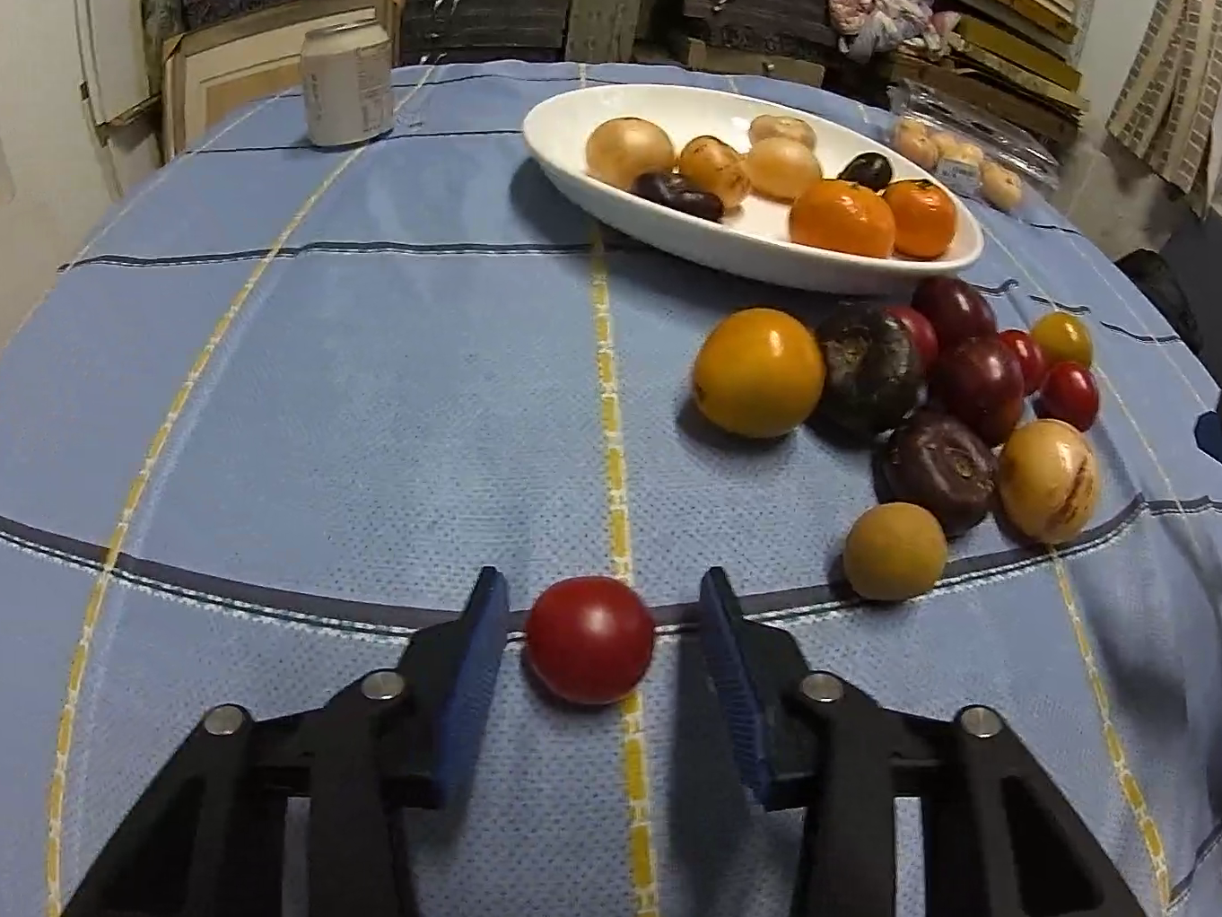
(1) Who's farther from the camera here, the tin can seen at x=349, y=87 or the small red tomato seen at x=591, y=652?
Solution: The tin can is more distant.
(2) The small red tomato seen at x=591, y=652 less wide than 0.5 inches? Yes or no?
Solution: no
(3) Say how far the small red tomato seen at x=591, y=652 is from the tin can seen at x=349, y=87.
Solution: Just about 0.369 meters.
